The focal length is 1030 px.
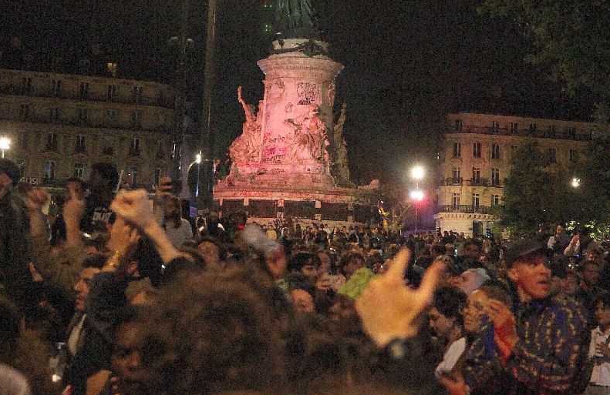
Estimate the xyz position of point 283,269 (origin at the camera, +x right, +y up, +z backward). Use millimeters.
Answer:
(-157, -521, -7475)

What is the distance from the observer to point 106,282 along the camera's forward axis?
16.0 ft

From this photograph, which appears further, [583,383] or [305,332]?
[583,383]

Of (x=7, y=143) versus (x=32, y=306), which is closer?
(x=32, y=306)

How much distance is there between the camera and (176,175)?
1817 centimetres

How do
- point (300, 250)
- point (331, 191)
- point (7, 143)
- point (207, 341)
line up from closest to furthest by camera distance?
point (207, 341) < point (300, 250) < point (7, 143) < point (331, 191)

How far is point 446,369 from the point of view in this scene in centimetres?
624

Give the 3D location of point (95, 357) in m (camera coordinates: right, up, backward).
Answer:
(-0.99, -0.75, -4.84)

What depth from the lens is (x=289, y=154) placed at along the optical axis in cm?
5038

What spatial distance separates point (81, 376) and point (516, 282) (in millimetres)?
2206

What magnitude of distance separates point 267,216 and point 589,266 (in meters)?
34.4

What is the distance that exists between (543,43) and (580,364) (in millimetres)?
21398

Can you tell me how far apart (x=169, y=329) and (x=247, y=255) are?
177 inches

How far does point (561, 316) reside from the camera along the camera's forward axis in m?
4.74

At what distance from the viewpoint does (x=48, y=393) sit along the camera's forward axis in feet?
12.8

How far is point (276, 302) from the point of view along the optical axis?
2939mm

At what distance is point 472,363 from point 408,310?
2377 mm

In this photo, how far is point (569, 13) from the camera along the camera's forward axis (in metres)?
23.1

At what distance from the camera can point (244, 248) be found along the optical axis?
8.05 m

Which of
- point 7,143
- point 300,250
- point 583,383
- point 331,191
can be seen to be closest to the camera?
point 583,383

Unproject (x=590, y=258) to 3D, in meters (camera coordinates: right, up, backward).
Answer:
(4.00, -0.85, -14.46)

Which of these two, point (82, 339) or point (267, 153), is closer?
point (82, 339)

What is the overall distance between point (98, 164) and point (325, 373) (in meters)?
5.49
